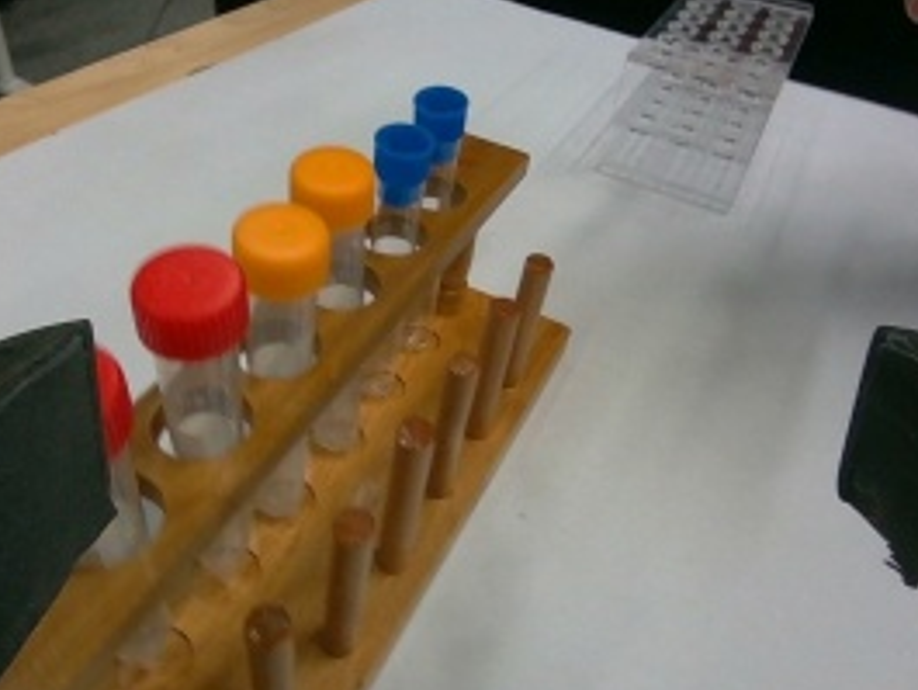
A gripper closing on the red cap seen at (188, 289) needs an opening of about 0.8 in.
